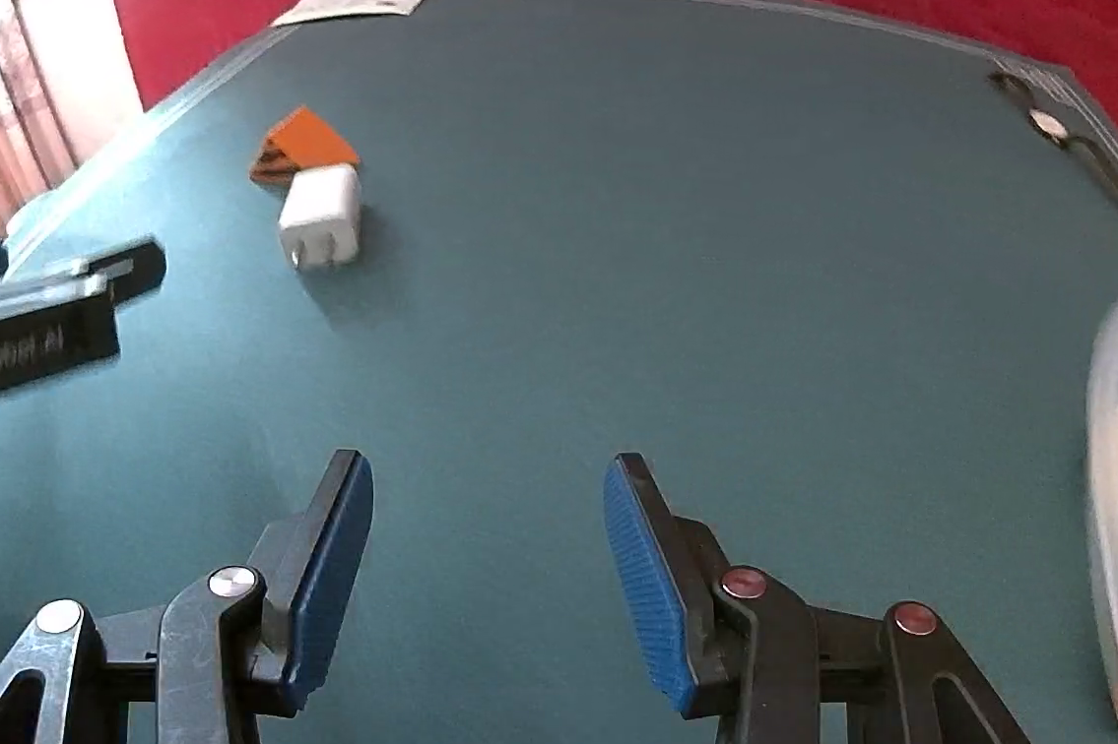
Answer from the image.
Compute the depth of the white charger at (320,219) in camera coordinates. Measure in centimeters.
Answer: 22.8 cm
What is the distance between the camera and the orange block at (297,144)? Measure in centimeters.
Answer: 28.5 cm
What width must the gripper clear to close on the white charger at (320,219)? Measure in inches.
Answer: 1.3 in
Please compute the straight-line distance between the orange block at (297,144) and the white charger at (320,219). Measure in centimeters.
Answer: 8.0 cm
